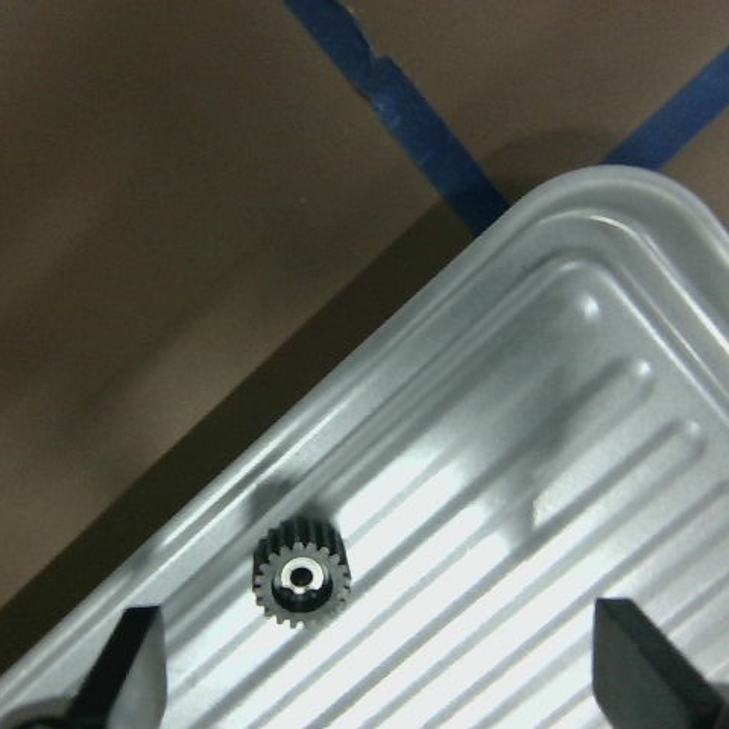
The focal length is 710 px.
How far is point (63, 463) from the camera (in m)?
0.159
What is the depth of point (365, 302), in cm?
15.5
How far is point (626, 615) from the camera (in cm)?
13.5
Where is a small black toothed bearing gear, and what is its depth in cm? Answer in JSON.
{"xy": [299, 577], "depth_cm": 15.5}
